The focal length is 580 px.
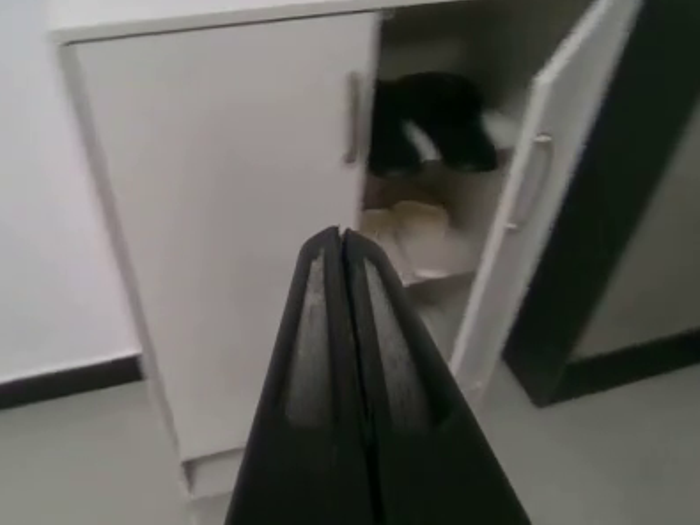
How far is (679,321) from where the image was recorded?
3.788 feet

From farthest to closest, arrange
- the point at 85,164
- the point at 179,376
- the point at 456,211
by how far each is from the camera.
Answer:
the point at 456,211 → the point at 179,376 → the point at 85,164

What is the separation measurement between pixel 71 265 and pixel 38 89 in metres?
0.31

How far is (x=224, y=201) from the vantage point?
22.80 inches

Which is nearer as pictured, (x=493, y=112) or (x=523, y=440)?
(x=493, y=112)

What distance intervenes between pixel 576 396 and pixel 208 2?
1.08 metres

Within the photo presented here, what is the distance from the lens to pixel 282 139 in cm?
55.9

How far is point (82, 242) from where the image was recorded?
89.9 centimetres

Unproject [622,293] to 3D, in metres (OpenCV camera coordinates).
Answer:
(0.439, 0.051, 0.989)

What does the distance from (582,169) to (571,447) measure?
556mm

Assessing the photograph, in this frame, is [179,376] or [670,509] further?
[670,509]

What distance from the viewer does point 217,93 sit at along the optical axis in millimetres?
501

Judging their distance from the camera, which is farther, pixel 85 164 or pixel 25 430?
pixel 25 430

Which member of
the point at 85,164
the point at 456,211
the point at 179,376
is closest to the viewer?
the point at 85,164

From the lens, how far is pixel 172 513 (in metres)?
0.97

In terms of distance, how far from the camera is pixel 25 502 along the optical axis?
0.95 metres

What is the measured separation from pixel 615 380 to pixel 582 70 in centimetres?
81.9

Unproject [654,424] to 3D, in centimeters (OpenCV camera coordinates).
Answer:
(60.9, 32.7, 122.4)

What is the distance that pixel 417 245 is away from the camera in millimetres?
934

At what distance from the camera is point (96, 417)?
107.5 cm

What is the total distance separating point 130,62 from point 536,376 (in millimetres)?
966

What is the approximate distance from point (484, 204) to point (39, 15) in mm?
651

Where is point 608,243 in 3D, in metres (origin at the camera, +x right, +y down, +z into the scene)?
(0.386, -0.027, 0.916)
